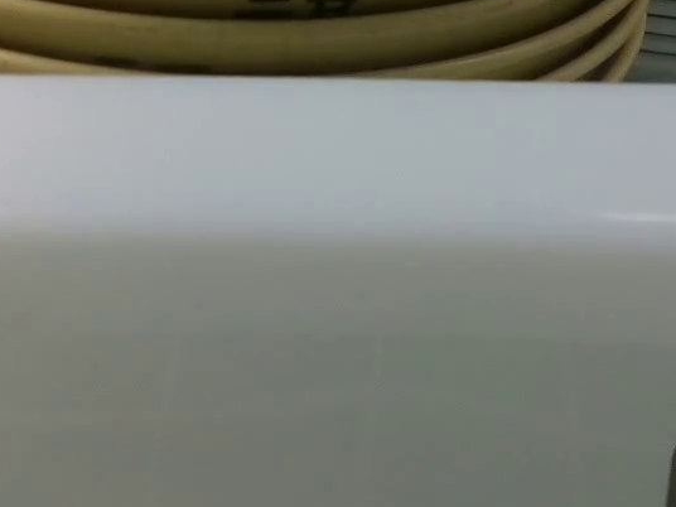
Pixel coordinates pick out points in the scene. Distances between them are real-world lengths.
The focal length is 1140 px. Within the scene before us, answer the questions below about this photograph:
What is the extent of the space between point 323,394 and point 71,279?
0.04 m

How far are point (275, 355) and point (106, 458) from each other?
0.04m

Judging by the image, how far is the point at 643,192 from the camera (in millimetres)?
128

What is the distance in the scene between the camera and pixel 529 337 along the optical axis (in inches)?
5.58

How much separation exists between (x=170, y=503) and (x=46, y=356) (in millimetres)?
48

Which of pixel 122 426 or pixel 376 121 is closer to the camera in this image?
pixel 376 121

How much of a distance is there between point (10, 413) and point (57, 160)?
4.9cm

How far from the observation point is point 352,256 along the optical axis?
0.13 meters

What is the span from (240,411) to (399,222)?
0.156ft

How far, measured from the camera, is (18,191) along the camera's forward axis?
0.13 metres

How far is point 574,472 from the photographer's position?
0.565ft

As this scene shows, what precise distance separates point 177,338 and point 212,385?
0.01m

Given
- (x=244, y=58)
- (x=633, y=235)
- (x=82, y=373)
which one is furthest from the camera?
(x=244, y=58)

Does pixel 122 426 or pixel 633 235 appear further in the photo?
pixel 122 426

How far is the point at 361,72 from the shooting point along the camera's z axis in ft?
0.64

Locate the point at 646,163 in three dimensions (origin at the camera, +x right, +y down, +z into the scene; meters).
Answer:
(0.036, -0.010, 0.131)

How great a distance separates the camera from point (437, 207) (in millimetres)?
129

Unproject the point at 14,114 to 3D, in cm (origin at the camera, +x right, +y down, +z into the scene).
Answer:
(-4.0, -1.7, 14.1)

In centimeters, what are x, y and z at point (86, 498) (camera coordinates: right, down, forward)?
(-4.2, 4.1, 19.0)

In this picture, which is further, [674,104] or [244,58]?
[244,58]

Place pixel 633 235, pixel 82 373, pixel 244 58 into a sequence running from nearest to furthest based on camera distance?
pixel 633 235 < pixel 82 373 < pixel 244 58

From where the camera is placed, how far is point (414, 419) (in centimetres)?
16.1

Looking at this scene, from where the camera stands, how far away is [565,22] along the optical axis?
8.46 inches
